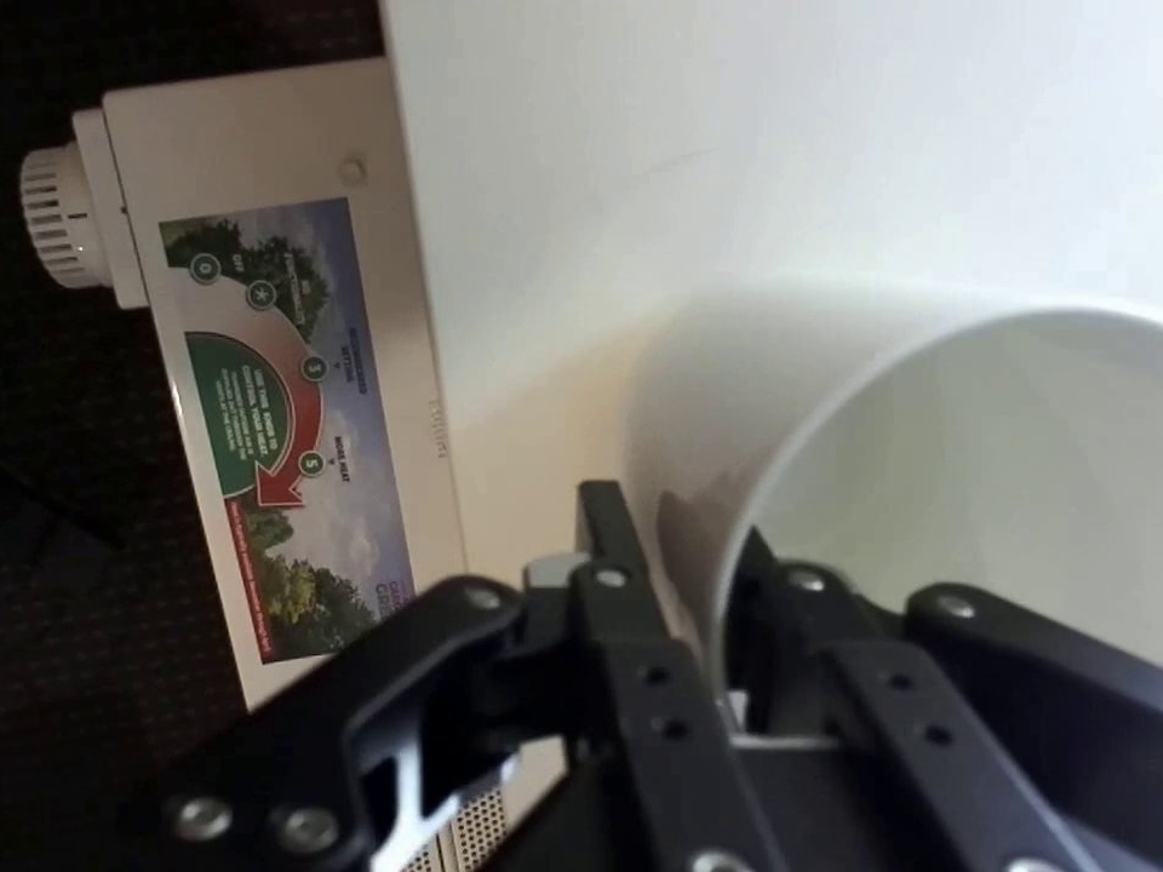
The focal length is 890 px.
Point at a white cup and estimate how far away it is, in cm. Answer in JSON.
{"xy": [1015, 446], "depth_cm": 18.6}
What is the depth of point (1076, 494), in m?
0.178
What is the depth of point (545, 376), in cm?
21.0
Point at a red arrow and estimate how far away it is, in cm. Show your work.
Position in the image: (278, 343)
Edge pixels: (282, 312), (291, 507)
Size in pixels = √((291 - 282)² + (507 - 312)²) = 195 px
True size ≈ 8.6 cm
Depth = focal length · true size / size in pixels = 890 · 8.6 / 195 = 39.3 cm
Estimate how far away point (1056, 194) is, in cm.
20.8
